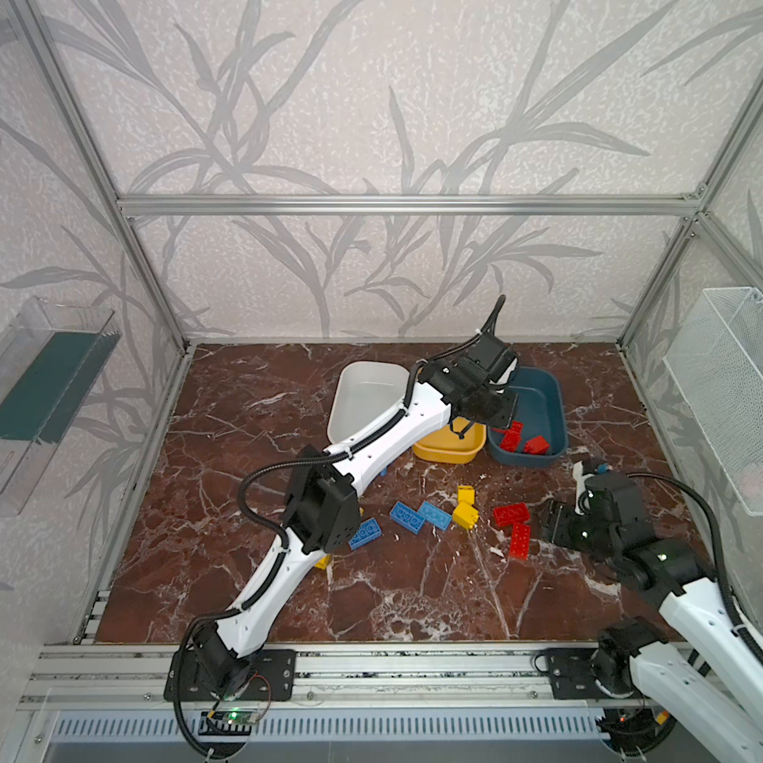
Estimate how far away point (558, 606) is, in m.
0.82
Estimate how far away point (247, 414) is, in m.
1.09
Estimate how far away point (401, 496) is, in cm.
95.5
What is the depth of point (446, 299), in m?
1.18
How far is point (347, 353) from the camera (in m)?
1.21
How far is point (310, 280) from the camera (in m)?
1.13
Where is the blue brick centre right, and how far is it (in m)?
(428, 512), 0.930 m
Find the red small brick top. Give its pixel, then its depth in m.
(538, 445), 0.988 m
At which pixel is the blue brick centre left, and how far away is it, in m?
(405, 515), 0.907 m
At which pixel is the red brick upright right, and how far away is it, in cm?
(521, 540), 87.4 cm
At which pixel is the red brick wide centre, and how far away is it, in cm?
(518, 513), 91.0 cm
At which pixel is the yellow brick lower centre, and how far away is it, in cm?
(465, 513), 90.3 cm
